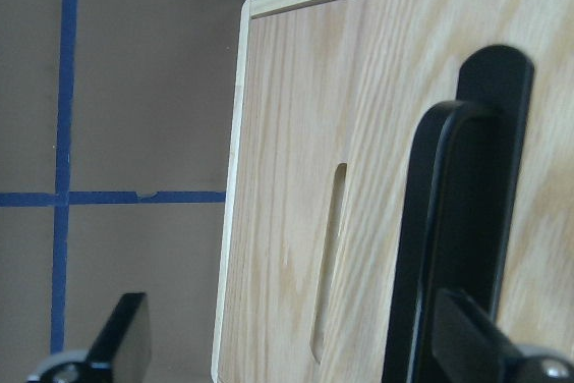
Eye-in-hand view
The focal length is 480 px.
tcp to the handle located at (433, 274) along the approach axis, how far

1.4 cm

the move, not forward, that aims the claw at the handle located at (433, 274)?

5.2 cm to the right and 0.6 cm up

